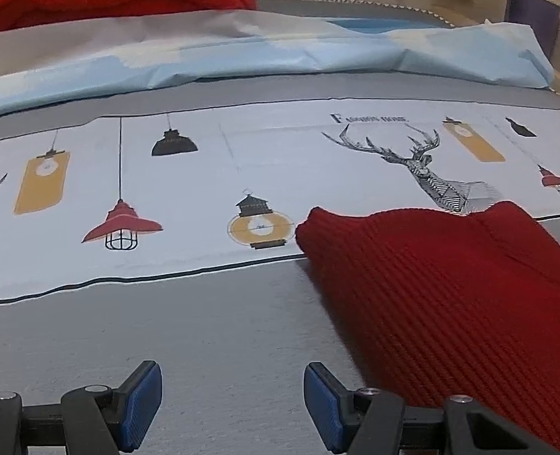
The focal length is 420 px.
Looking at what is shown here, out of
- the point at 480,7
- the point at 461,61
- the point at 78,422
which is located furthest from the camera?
the point at 480,7

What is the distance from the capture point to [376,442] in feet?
0.244

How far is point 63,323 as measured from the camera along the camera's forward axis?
307 mm

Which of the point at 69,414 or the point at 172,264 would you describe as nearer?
the point at 69,414

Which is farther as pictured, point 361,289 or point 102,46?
point 102,46

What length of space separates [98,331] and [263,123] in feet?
1.260

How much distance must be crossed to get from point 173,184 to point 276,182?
0.385ft

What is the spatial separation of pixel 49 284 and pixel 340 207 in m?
0.305

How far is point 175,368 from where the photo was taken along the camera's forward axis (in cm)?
29.1

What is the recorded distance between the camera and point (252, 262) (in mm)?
380

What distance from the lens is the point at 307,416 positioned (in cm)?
27.2

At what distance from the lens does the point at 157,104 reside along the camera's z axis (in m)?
0.617

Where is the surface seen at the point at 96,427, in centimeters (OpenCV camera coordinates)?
(-3.7, 4.1, 7.3)

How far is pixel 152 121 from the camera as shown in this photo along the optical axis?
57.4 centimetres

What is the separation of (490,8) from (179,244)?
1.671 m

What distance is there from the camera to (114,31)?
734mm

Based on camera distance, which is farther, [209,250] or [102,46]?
[102,46]

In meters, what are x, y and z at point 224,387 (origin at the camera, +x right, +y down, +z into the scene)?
(-0.039, 0.114, 0.284)

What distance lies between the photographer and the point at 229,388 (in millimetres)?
284

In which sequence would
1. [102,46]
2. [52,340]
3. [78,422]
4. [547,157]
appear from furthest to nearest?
[102,46], [547,157], [52,340], [78,422]

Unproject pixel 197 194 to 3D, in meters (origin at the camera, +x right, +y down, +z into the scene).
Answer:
(-0.089, -0.037, 0.451)

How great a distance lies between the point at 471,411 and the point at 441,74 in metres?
0.894

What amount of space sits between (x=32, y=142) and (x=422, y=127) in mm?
587
